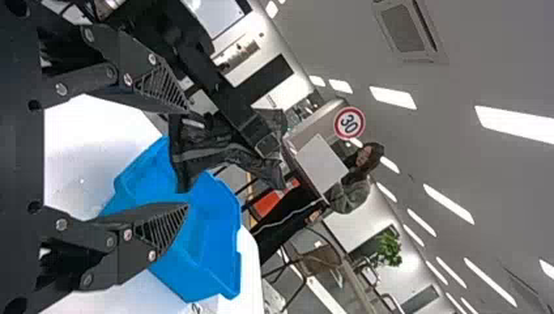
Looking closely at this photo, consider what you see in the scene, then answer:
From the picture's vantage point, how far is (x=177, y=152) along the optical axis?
0.281m

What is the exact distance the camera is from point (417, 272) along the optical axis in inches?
282.83

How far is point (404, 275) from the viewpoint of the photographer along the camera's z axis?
7.099 metres

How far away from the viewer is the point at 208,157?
0.289m

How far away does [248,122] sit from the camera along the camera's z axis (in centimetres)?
28.2

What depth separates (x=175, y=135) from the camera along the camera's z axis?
27.8cm

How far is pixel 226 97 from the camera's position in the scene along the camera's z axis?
27.3 centimetres

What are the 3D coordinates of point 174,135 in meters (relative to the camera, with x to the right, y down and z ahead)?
(-0.104, -0.020, 0.278)

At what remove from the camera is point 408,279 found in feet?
23.272

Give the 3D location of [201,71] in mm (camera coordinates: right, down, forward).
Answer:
(-72, -77, 259)

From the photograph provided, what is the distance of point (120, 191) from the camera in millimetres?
338
